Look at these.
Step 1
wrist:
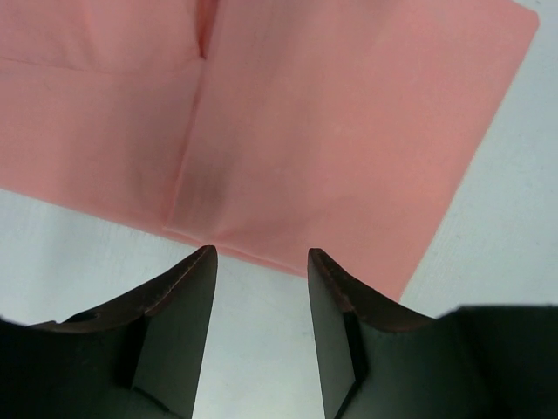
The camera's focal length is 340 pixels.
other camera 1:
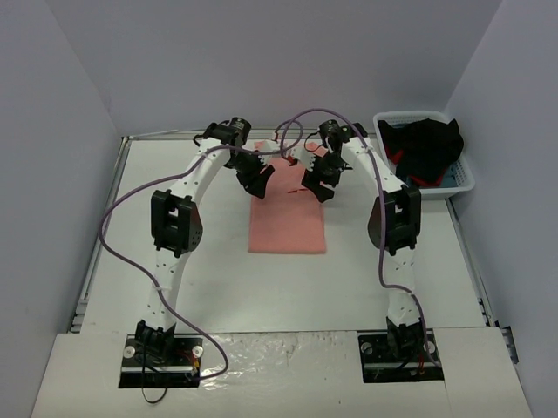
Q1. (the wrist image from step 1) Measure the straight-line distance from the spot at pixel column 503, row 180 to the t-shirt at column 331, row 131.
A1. 16.4 centimeters.

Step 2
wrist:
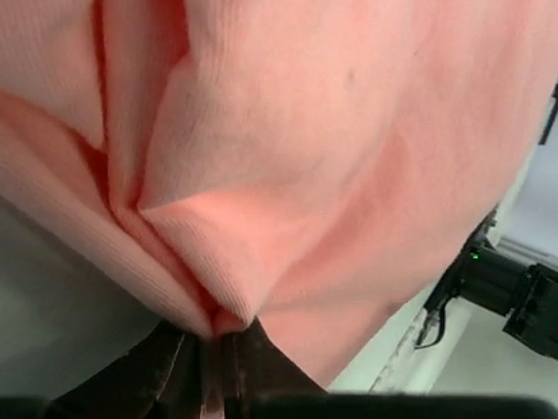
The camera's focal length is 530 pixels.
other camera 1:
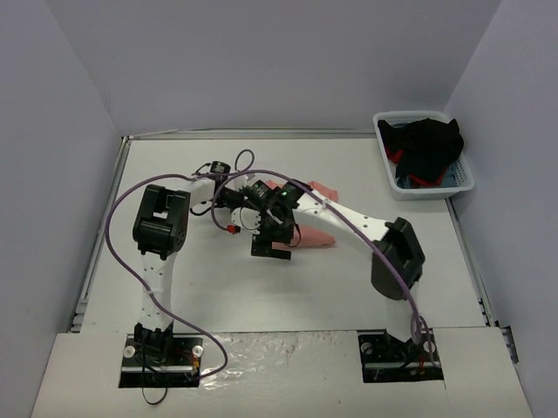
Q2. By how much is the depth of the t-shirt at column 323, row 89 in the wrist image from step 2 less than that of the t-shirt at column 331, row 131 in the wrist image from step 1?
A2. 11.0 centimeters.

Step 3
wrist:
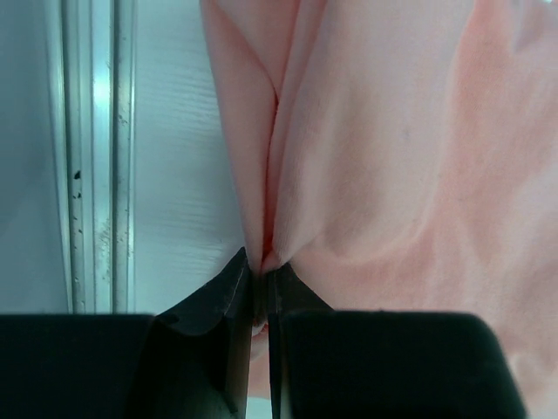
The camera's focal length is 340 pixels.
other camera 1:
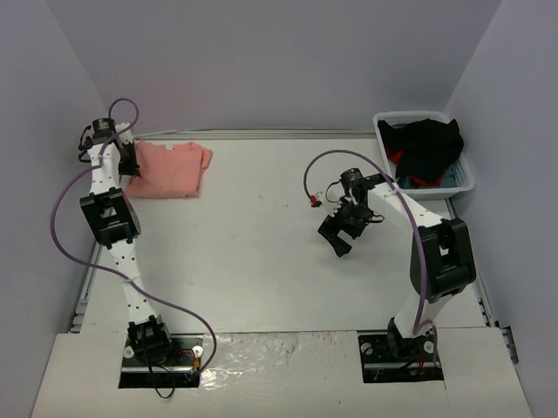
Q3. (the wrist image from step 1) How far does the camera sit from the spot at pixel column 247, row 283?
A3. 25.3 centimeters.

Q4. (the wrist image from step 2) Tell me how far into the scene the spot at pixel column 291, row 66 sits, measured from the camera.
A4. 10.8 centimeters.

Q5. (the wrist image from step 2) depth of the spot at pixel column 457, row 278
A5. 59.1 centimeters.

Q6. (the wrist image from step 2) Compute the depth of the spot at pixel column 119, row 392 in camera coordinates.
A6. 7.6 centimeters.

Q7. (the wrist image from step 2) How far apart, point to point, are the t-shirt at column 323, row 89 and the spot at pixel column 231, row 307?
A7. 5.2 centimeters.

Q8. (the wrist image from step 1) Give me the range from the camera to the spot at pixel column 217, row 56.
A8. 19.9 centimeters.

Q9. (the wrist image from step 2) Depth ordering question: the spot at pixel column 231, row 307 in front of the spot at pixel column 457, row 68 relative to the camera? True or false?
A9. True.

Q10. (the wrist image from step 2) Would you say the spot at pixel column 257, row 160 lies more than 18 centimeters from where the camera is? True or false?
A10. False.

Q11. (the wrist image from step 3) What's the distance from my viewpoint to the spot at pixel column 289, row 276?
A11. 10.5 centimeters.

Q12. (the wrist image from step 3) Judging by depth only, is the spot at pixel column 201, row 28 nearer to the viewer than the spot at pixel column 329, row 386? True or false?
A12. False.

